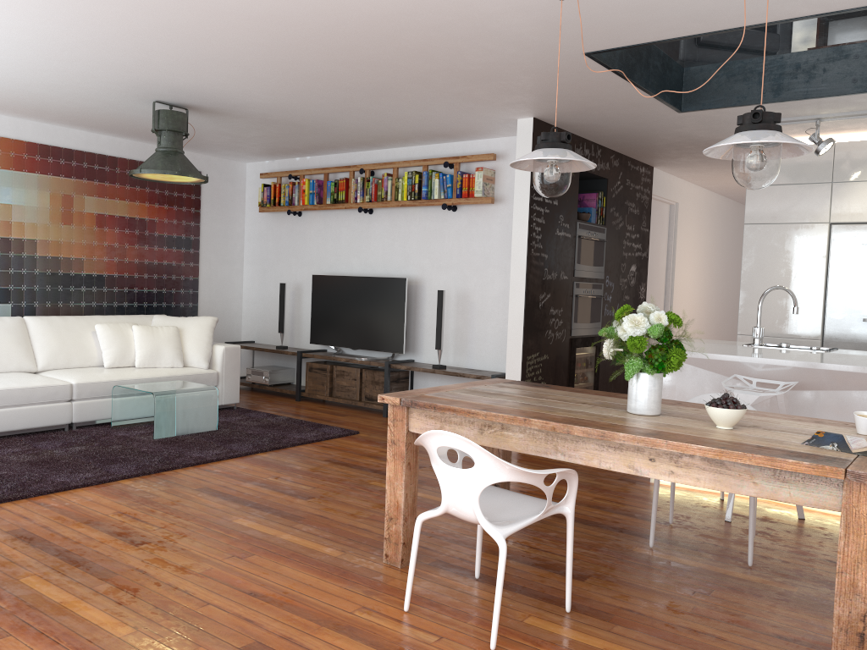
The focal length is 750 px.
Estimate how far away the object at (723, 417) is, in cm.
273.5
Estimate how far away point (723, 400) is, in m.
2.69
